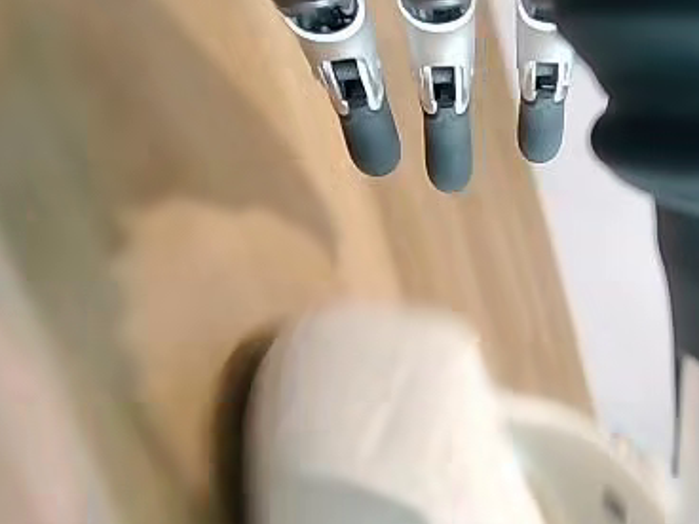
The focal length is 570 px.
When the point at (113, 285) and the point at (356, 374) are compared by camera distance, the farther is the point at (356, 374).
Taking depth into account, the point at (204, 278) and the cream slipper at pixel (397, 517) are six centimetres apart.
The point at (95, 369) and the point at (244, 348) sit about three centimetres from each other.
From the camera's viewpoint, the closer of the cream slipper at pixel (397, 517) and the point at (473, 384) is the cream slipper at pixel (397, 517).
